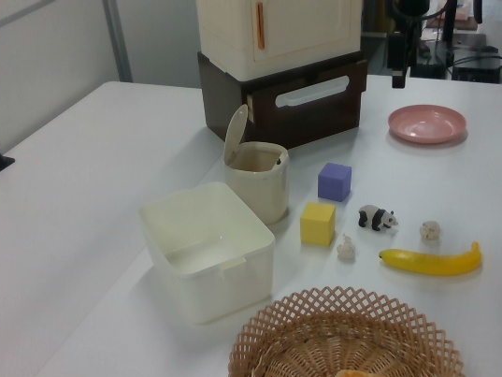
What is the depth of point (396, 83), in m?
0.977
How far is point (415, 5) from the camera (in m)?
0.909
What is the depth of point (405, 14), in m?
0.919
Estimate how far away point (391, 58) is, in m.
0.938
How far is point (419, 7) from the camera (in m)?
0.913
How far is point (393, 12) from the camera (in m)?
0.927
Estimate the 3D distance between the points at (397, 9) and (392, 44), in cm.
5.5
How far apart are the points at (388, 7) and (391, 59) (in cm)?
8.3
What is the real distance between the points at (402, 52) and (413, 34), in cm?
5.0
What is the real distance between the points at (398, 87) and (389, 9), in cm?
13.0
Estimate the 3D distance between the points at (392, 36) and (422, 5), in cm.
6.8
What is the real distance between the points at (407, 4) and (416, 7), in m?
0.016
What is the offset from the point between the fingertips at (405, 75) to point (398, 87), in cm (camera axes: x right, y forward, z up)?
-2.0, -3.4, -3.0
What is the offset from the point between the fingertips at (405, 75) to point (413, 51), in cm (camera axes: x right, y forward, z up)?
1.8, 1.2, 4.5
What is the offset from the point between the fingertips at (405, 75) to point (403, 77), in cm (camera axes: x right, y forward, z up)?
-1.6, -4.9, -1.6
